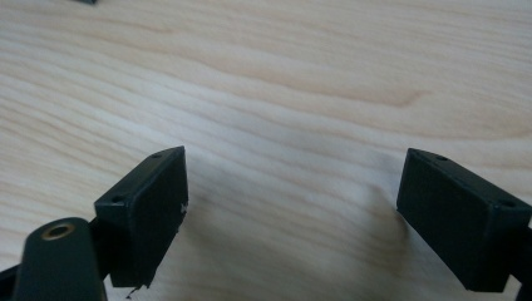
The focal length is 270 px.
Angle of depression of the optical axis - 63°
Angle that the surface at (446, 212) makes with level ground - 82°
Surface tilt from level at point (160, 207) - 84°
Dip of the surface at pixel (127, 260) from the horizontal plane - 42°
